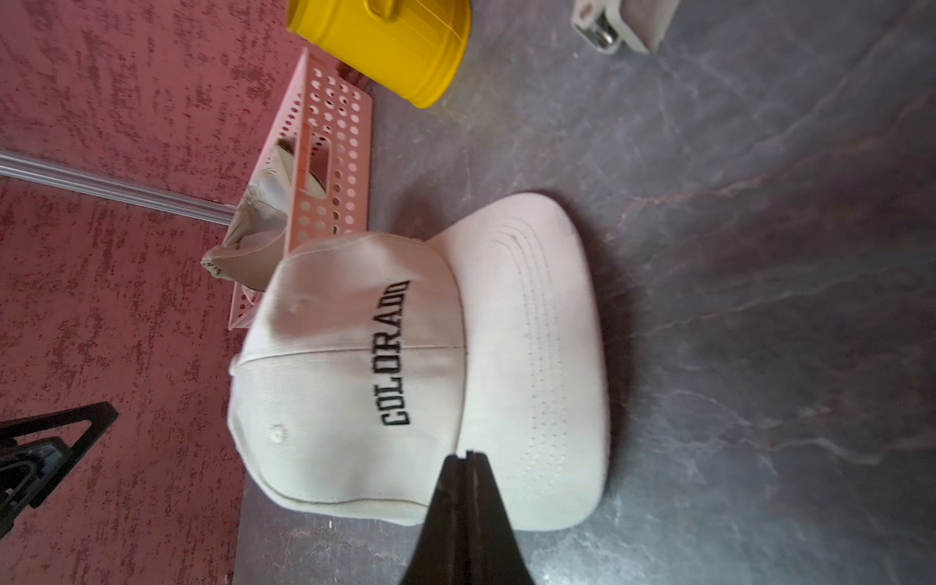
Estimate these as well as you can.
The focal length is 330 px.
<question>Measured side to side, is the cap larger than 400 millimetres? Write 1 for yes and 0 for no.</question>
<answer>0</answer>
<question>What is the depth value of the cap?</question>
<answer>~176 millimetres</answer>
<question>If I'm looking through this camera, how far away is the pink perforated basket?</question>
<answer>~350 millimetres</answer>
